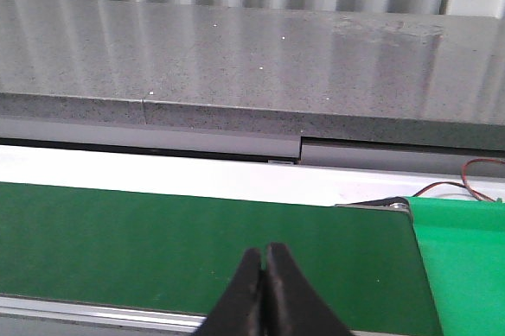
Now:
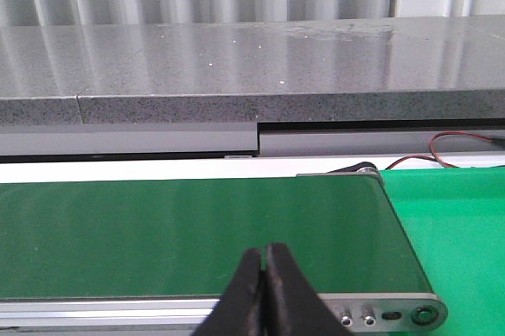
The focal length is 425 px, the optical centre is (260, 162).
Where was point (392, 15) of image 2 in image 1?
[443, 11]
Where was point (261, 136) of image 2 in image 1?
[303, 145]
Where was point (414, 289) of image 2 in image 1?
[427, 333]
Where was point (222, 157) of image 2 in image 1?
[265, 162]
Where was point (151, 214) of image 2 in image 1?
[211, 233]
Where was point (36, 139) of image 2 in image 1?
[104, 133]
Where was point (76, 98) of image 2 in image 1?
[142, 101]
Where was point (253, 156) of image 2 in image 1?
[294, 163]
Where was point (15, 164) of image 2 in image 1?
[84, 152]
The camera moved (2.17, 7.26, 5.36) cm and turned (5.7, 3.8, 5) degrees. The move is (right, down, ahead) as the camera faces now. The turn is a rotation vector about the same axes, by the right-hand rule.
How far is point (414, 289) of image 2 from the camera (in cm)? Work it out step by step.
In image 1: (427, 333)
Lens distortion: small
Corrected for the turn = (427, 333) rotated by (-5.7, -3.8, -5) degrees = (418, 365)
Shift in y = 365 - 289 = 76 px
Pixels from centre = 365 - 162 = 203 px
Depth = (focal length × move down - pixels from centre × move ahead) / shift = (425 × 7.26 - 203 × 5.36) / 76 = (3085.5 - 1088.08) / 76 = 1997.42 / 76 = 26.3 cm
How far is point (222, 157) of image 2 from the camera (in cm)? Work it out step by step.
In image 1: (265, 162)
Lens distortion: small
Corrected for the turn = (265, 162) rotated by (-5.7, -3.8, -5) degrees = (239, 205)
Shift in y = 205 - 157 = 48 px
Pixels from centre = 205 - 162 = 43 px
Depth = (focal length × move down - pixels from centre × move ahead) / shift = (425 × 7.26 - 43 × 5.36) / 48 = (3085.5 - 230.48) / 48 = 2855.02 / 48 = 59.5 cm
